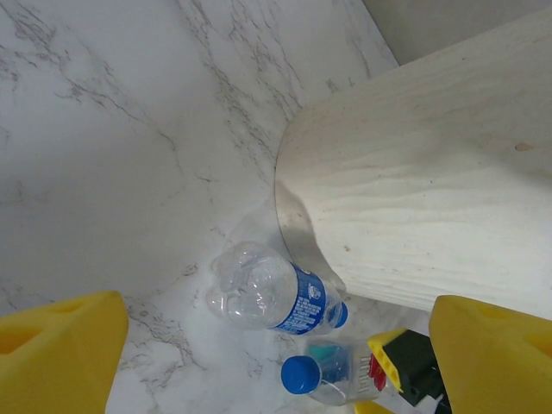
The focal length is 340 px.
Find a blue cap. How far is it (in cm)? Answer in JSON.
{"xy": [299, 370], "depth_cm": 28.5}
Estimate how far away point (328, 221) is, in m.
0.280
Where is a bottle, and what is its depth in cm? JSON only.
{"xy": [260, 292], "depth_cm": 23.0}
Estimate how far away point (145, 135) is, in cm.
23.2
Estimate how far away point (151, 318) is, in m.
0.229
